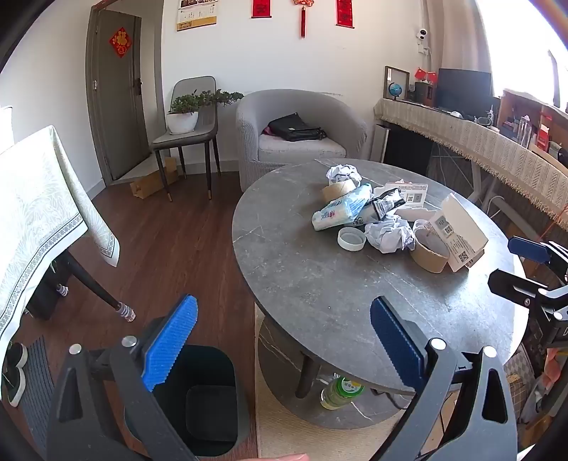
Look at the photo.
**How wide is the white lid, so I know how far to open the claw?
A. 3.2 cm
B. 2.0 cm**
A

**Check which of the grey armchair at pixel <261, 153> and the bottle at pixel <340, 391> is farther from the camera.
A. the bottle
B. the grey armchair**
B

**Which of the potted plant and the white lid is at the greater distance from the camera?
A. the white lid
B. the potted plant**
B

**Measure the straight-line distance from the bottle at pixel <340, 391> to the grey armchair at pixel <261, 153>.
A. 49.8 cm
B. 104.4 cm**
B

